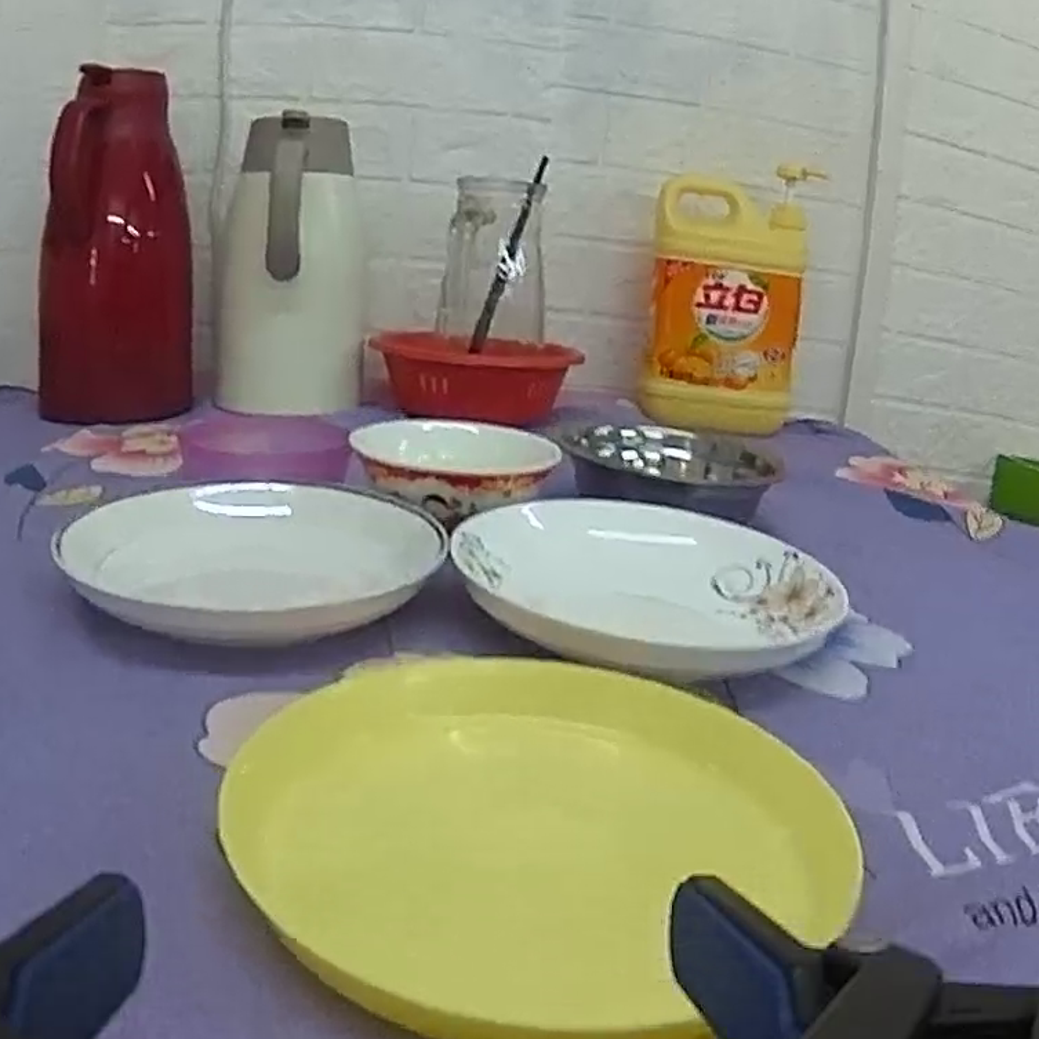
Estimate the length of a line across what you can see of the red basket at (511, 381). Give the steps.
Actual span ≈ 14.4 cm
Edges: (388, 370), (561, 386)
Span in pixels = sqrt((561 - 388)^2 + (386 - 370)^2) = 174 px
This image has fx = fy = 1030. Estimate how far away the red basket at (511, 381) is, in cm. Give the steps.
Distance from the camera = focal length * actual span / span in pixels = 1030 * 14.4 / 174 = 85.2 cm
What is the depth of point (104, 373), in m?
0.786
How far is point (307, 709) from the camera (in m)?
0.327
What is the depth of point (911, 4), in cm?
86.7
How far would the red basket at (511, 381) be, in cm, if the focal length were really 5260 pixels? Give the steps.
Distance from the camera = focal length * actual span / span in pixels = 5260 * 14.4 / 174 = 435.3 cm
